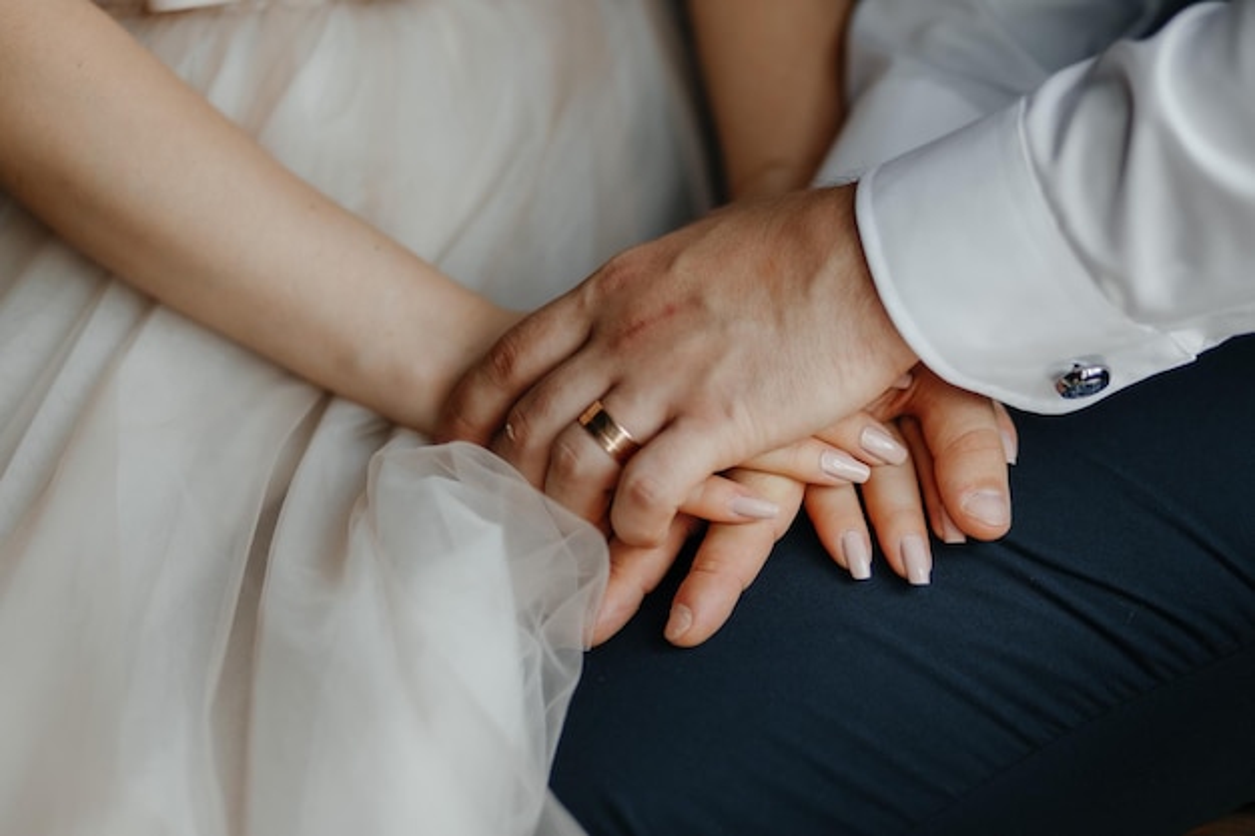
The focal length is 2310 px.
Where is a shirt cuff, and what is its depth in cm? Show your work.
Position in the image: (993, 273)
Endpoints: (893, 161), (1105, 393)
Apparent size = sqrt((1105 - 893)^2 + (393 - 161)^2) = 314 px
True size ≈ 8.0 cm
Depth = focal length * true size / apparent size = 2310 * 8.0 / 314 = 58.9 cm
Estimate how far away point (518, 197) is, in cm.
70.1
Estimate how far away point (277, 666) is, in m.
0.546
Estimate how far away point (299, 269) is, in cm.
63.5
